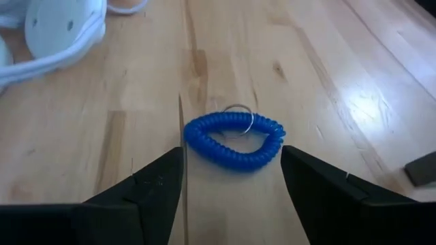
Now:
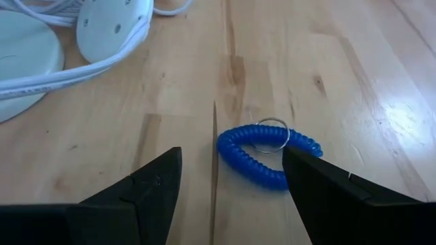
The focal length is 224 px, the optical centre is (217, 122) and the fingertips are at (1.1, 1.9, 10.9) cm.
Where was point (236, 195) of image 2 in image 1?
[206, 179]
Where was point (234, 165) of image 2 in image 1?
[202, 151]
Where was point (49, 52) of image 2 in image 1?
out of view
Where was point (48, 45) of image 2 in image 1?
out of view
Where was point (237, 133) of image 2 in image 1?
[203, 121]
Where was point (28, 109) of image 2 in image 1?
out of view
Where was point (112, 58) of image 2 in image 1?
[63, 52]
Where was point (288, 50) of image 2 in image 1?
[248, 41]
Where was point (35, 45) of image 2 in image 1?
out of view
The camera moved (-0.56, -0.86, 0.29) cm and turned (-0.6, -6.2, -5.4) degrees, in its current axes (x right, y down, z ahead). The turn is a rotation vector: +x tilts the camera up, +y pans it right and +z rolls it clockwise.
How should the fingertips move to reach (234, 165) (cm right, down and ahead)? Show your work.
In image 1: (202, 151)
Lens distortion: small
Without the rotation = (202, 151) rotated by (0.6, 6.2, 5.4) degrees = (224, 148)
Parallax in y = 148 - 165 = -17 px
Pixels from centre = 148 - 122 = 26 px
Depth = (focal length * move down - pixels from centre * move ahead) / parallax = (224 * (-0.86) - 26 * 0.29) / (-17) = (-192.64 - 7.54) / (-17) = -200.18 / (-17) = 11.8 cm
Right of the camera = (x - centre x) * depth / focal length = (234 - 217) * 11.8 / 224 = 0.9 cm
Down from the camera = (y - centre y) * depth / focal length = (165 - 122) * 11.8 / 224 = 2.3 cm
Offset = (right, down, depth) - fingertips = (0.9, 2.3, 11.8) - (1.1, 1.9, 10.9) = (-0.2, 0.4, 0.9) cm
Would the fingertips close on that exact spot? maybe
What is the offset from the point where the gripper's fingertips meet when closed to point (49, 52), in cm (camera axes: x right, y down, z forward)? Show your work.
In image 1: out of view, so can't triangulate
Estimated depth: about 14.5 cm
Right of the camera: about -11.1 cm
Down from the camera: about -4.6 cm
Offset = (right, down, depth) - fingertips = (-11.1, -4.6, 14.5) - (1.1, 1.9, 10.9) = (-12.2, -6.5, 3.6) cm
Would the fingertips close on that exact spot? no
